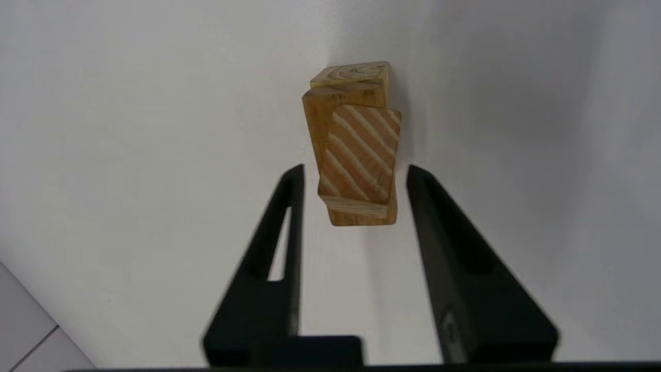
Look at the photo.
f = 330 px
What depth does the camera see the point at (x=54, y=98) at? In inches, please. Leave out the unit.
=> 8
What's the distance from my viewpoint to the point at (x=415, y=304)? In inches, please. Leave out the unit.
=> 9
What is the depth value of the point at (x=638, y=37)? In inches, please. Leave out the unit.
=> 5
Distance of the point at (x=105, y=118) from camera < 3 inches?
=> No
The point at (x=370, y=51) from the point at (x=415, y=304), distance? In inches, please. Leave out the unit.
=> 7
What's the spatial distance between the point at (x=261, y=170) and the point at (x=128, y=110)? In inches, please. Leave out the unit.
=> 3
